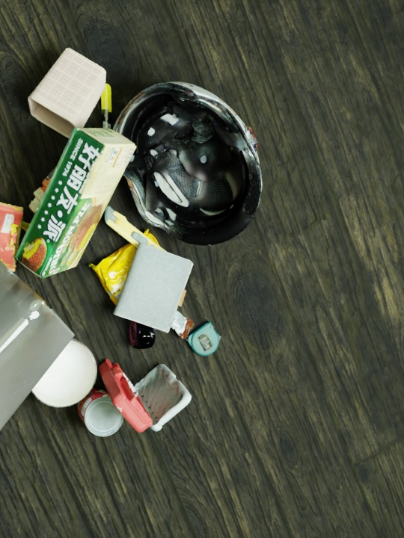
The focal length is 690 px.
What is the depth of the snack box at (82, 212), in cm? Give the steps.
Edge pixels: (111, 129), (38, 276)
True size ≈ 26.0 cm
Size in the image = √((111 - 38)² + (276 - 129)²) = 164 px
Depth = focal length · true size / size in the image = 690 · 26.0 / 164 = 109.4 cm
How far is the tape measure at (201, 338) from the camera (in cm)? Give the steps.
Edge pixels: (194, 328), (212, 354)
True size ≈ 5.7 cm
Size in the image = √((212 - 194)² + (354 - 328)²) = 32 px
Depth = focal length · true size / size in the image = 690 · 5.7 / 32 = 122.9 cm
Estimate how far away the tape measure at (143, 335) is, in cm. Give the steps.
Edge pixels: (139, 323), (139, 349)
True size ≈ 4.5 cm
Size in the image = 349 - 323 = 26 px
Depth = focal length · true size / size in the image = 690 · 4.5 / 26 = 119.4 cm
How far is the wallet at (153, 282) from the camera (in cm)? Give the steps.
Edge pixels: (165, 250), (139, 323)
True size ≈ 13.2 cm
Size in the image = √((165 - 139)² + (323 - 250)²) = 77 px
Depth = focal length · true size / size in the image = 690 · 13.2 / 77 = 118.3 cm
